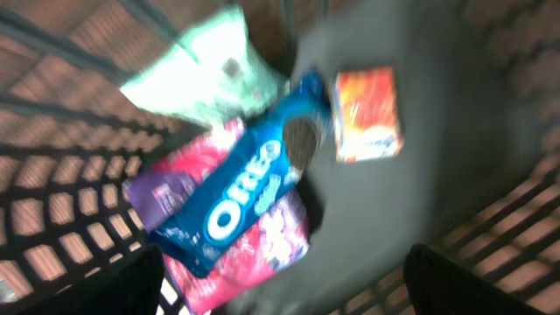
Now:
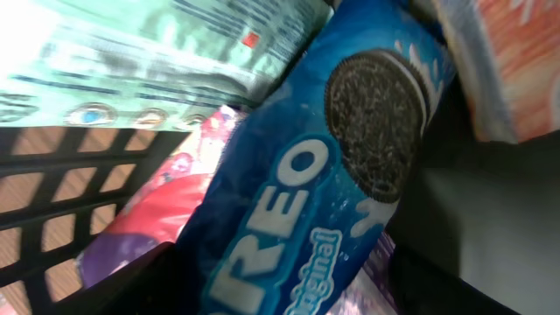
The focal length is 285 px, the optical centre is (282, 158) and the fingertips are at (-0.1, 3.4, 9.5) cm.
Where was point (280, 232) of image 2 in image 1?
[259, 174]
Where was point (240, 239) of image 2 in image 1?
[241, 173]
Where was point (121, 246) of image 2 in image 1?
[165, 176]
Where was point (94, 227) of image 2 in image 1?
[127, 169]
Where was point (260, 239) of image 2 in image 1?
[249, 174]
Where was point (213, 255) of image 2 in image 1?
[228, 178]
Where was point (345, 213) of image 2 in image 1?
[283, 171]
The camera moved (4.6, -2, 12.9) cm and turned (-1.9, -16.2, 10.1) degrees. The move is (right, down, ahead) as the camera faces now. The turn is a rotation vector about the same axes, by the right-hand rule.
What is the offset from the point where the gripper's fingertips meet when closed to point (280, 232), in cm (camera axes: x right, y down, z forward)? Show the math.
Same point in image 1: (259, 174)
Lens distortion: small
Corrected for the turn = (259, 174) rotated by (1.9, 16.2, -10.1) degrees = (342, 161)
Disparity in y = 161 - 232 = -71 px
Pixels from centre = 161 - 158 = 3 px
Depth = (focal length × move down - pixels from centre × move ahead) / disparity = (285 × (-2) - 3 × 12.9) / (-71) = (-570 - 38.7) / (-71) = -608.7 / (-71) = 8.6 cm
Right of the camera = (x - centre x) × depth / focal length = (280 - 282) × 8.6 / 285 = -0.1 cm
Down from the camera = (y - centre y) × depth / focal length = (232 - 158) × 8.6 / 285 = 2.2 cm
From the fingertips = (right, down, depth) - fingertips = (-0.1, 2.2, 8.6) - (-0.1, 3.4, 9.5) = (0.0, -1.2, -0.9) cm
Would the fingertips close on that exact spot? maybe
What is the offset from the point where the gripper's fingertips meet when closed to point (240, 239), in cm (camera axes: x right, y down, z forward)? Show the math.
Same point in image 1: (241, 173)
Lens distortion: small
Corrected for the turn = (241, 173) rotated by (1.9, 16.2, -10.1) degrees = (324, 163)
Disparity in x = 324 - 240 = 84 px
Pixels from centre = 324 - 282 = 42 px
Depth = (focal length × move right - pixels from centre × move ahead) / disparity = (285 × 4.6 - 42 × 12.9) / 84 = (1311 - 541.8) / 84 = 769.2 / 84 = 9.2 cm
Right of the camera = (x - centre x) × depth / focal length = (240 - 282) × 9.2 / 285 = -1.4 cm
Down from the camera = (y - centre y) × depth / focal length = (239 - 158) × 9.2 / 285 = 2.6 cm
From the fingertips = (right, down, depth) - fingertips = (-1.4, 2.6, 9.2) - (-0.1, 3.4, 9.5) = (-1.3, -0.8, -0.3) cm
Would the fingertips close on that exact spot? yes
